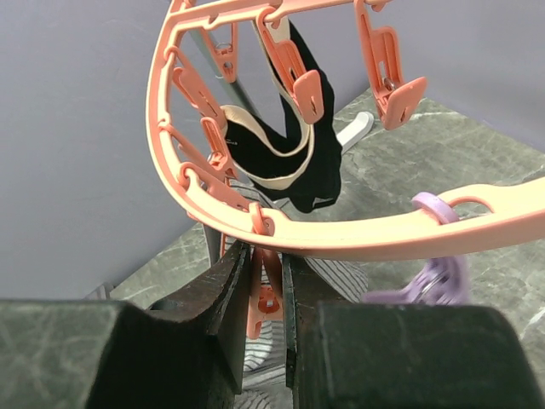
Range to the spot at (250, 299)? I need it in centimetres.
13.8 cm

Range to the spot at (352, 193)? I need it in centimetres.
55.4 cm

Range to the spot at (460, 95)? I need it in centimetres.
54.0 cm

